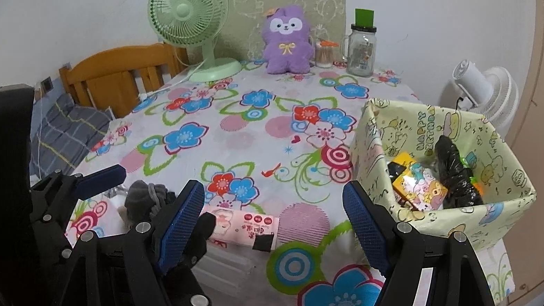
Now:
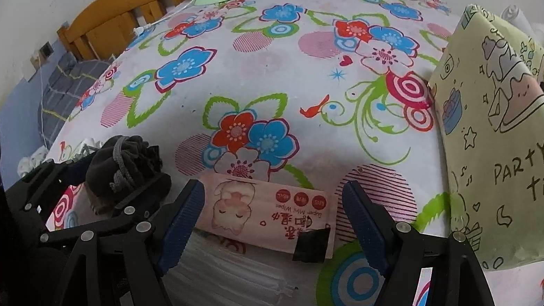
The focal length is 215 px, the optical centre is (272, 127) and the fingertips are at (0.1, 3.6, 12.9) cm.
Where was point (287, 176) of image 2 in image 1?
[251, 208]
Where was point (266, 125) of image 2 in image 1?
[241, 180]
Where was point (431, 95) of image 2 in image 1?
[351, 160]
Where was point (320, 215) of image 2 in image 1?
[268, 227]
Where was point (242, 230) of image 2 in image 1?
[225, 234]
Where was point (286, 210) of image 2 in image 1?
[249, 224]
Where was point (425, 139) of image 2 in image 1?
[341, 188]
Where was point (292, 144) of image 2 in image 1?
[255, 192]
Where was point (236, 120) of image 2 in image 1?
[222, 177]
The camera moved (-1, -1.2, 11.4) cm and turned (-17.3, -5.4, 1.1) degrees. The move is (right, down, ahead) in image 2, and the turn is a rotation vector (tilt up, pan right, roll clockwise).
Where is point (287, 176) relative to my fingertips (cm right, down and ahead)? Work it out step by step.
In image 1: (251, 208)
Lens distortion: too large to triangulate
Depth by eye ≈ 13.9 cm
Right of the camera = (x - centre x) · depth / focal length = (287 - 272) · 13.9 / 215 = 1.0 cm
Down from the camera = (y - centre y) · depth / focal length = (176 - 127) · 13.9 / 215 = 3.2 cm
Offset = (right, down, depth) - fingertips = (1.0, 3.2, 13.9) - (0.1, 3.6, 12.9) = (0.9, -0.4, 1.0) cm
If I closed now, would that point be between the fingertips? maybe
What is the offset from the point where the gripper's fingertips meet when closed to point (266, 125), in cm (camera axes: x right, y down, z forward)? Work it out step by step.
In image 1: (241, 180)
Lens distortion: too large to triangulate
Depth by eye ≈ 16.9 cm
Right of the camera = (x - centre x) · depth / focal length = (266 - 272) · 16.9 / 215 = -0.5 cm
Down from the camera = (y - centre y) · depth / focal length = (125 - 127) · 16.9 / 215 = -0.2 cm
Offset = (right, down, depth) - fingertips = (-0.5, -0.2, 16.9) - (0.1, 3.6, 12.9) = (-0.6, -3.8, 4.0) cm
If I closed now, would that point be between the fingertips? no
